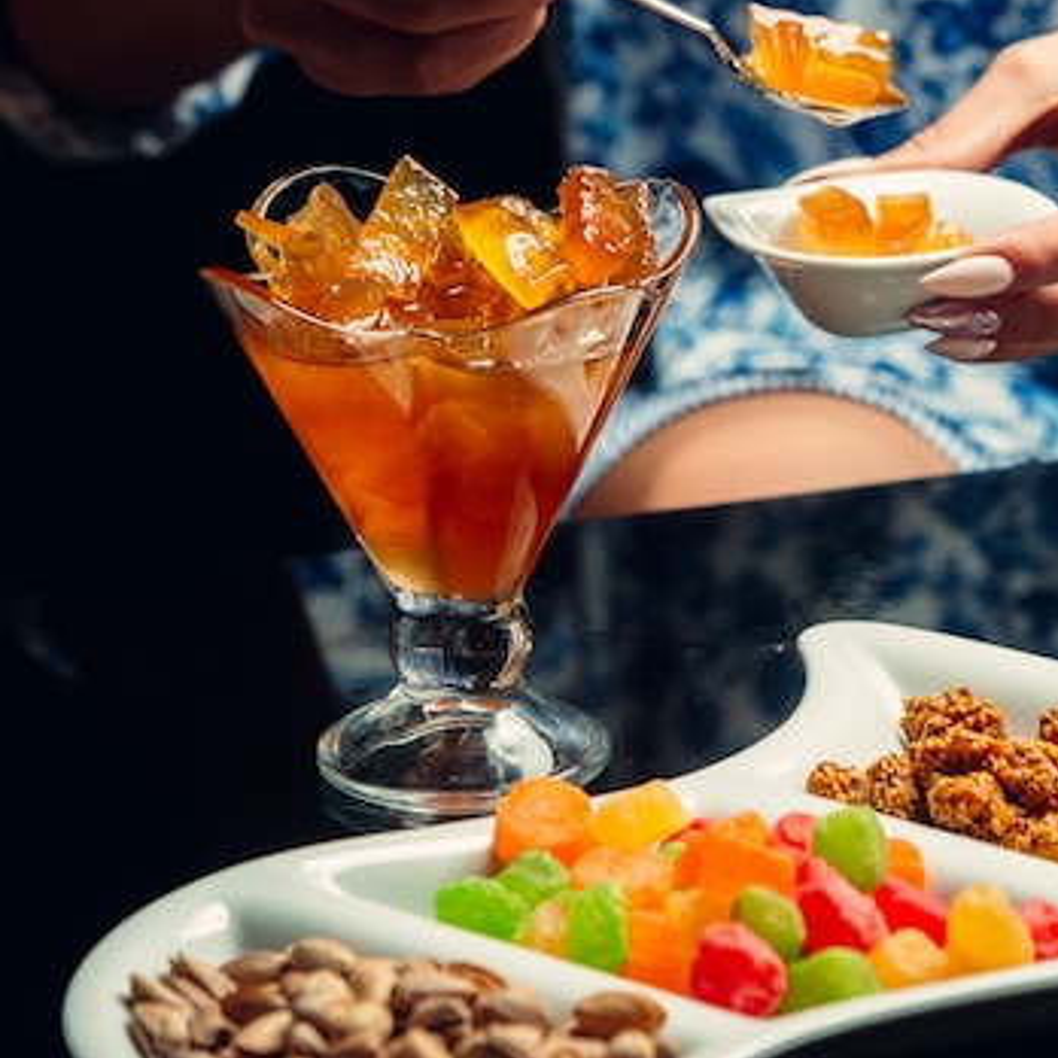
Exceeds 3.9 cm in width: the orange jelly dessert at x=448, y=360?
Yes.
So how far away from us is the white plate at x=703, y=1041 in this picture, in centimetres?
75.2 cm.
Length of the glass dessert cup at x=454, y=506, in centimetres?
14.6 cm.
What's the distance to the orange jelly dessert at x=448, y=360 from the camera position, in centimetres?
88.6 cm.
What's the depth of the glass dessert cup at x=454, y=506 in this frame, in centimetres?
91.0 cm.
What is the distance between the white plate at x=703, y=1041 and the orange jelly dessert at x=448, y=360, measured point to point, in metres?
0.194 m.
